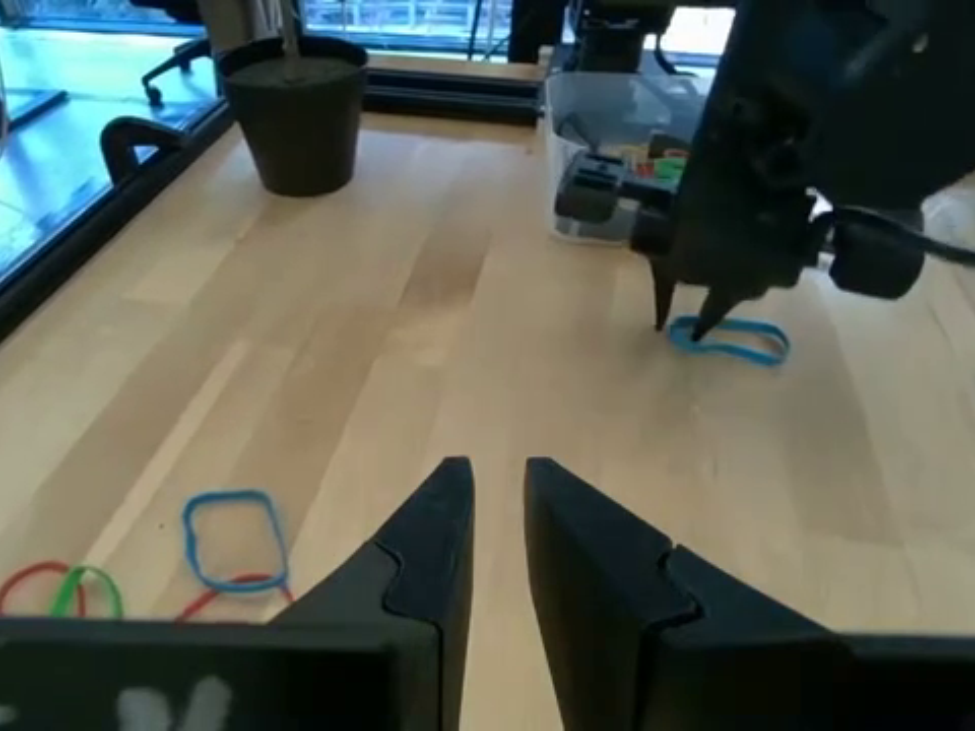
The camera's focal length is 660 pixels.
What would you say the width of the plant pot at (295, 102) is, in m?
0.096
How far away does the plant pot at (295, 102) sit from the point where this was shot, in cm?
49.2
